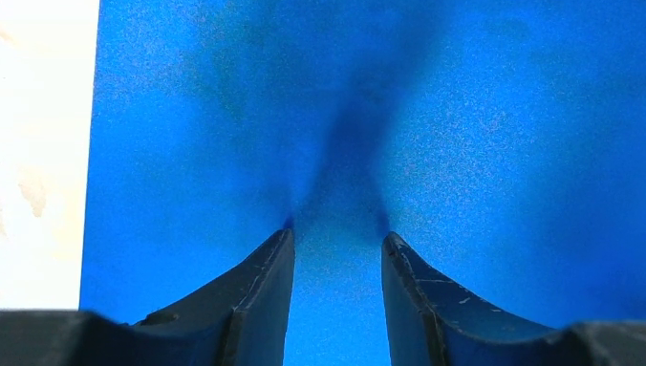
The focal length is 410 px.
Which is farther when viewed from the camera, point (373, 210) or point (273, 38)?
point (373, 210)

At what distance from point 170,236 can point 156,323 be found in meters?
0.09

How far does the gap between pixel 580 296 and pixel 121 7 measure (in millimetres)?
200

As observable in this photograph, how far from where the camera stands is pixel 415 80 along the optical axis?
0.13m

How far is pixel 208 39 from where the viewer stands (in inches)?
4.82

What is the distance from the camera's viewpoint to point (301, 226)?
0.15 meters

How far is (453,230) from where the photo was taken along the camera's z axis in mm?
154

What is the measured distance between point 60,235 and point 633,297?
0.23 m

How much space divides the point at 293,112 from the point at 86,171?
7.2cm

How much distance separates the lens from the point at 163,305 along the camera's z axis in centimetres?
16.4

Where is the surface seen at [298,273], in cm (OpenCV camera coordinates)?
(-0.9, 3.5, 16.0)

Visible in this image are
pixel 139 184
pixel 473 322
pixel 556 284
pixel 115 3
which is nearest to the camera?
pixel 473 322

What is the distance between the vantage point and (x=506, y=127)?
0.449 feet

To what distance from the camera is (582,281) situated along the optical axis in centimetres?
16.7

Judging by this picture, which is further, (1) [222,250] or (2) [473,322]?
(1) [222,250]

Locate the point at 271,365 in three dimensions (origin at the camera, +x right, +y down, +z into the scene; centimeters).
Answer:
(-1.3, 4.6, 10.2)

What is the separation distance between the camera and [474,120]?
0.14 meters

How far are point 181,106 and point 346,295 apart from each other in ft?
0.31

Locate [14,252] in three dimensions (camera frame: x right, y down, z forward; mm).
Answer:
(-112, 25, 151)

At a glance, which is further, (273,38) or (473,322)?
(273,38)

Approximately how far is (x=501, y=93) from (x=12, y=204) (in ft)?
0.55

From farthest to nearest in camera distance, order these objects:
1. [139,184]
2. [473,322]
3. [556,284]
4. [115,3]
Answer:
[556,284] → [139,184] → [115,3] → [473,322]

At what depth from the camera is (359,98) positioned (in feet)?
0.43
